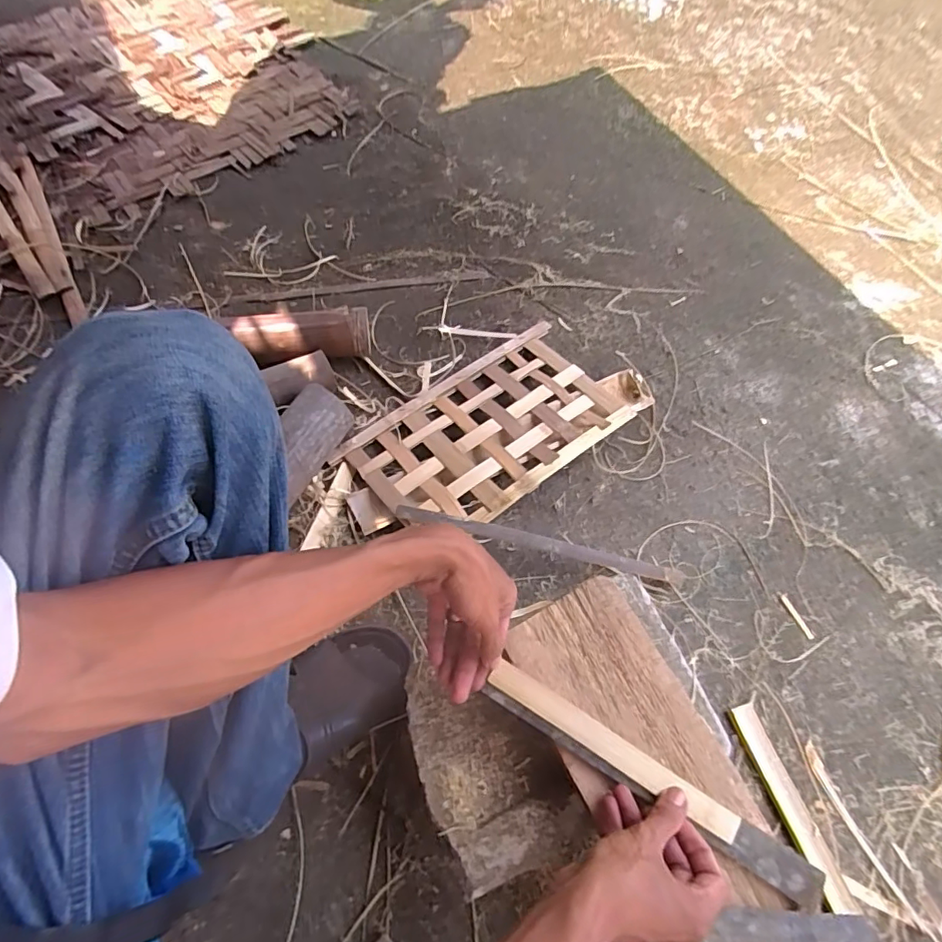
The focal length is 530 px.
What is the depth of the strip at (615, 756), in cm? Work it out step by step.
Endpoints: (489, 675), (738, 831)
True span ≈ 24.7 cm
Span in the image = sqrt((738 - 489)^2 + (831 - 675)^2) = 294 px
Depth = focal length * true span / span in the image = 530 * 24.7 / 294 = 44.5 cm
